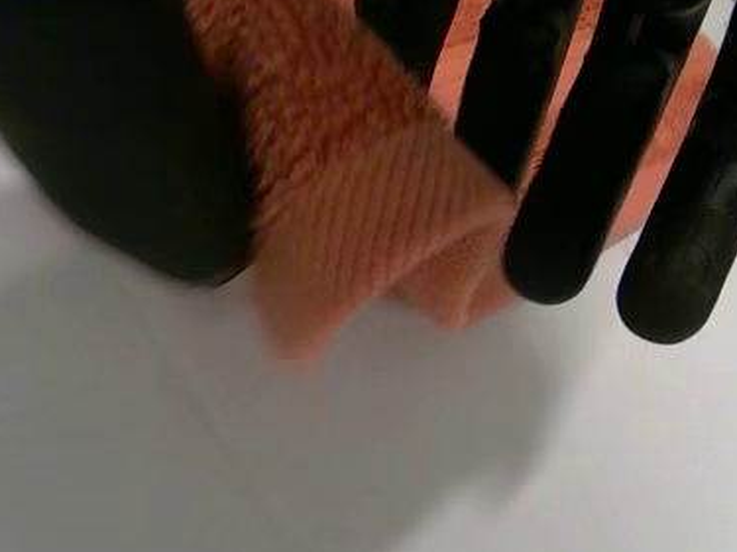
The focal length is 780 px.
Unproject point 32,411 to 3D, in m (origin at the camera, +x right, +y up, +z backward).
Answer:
(-0.047, -0.019, -0.111)

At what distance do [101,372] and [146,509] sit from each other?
0.02 meters

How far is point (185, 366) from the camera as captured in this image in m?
0.13

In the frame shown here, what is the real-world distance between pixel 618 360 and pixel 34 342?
0.14 m

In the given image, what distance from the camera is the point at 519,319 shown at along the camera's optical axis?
0.18 meters

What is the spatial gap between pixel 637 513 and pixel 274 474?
9.0 centimetres

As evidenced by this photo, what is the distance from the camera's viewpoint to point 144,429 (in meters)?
0.12

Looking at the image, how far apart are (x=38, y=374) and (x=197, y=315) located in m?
0.03

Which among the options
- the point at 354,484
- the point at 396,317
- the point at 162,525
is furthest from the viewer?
the point at 396,317

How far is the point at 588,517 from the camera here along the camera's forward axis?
160mm

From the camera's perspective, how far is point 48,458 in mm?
109

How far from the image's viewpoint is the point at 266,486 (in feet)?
0.41

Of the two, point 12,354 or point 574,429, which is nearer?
point 12,354

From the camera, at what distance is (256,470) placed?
0.12m

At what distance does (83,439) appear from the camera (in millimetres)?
113

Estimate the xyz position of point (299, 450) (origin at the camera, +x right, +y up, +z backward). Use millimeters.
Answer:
(-12, -30, -131)

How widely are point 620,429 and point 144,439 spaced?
115 millimetres

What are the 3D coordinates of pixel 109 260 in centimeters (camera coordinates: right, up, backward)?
(-4.3, 0.2, -13.2)

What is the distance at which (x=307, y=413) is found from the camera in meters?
0.14

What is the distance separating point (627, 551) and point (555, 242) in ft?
0.26

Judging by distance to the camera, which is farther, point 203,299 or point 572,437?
point 572,437

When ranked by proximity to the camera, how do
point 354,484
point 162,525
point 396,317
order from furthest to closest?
point 396,317
point 354,484
point 162,525

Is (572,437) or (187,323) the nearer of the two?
(187,323)
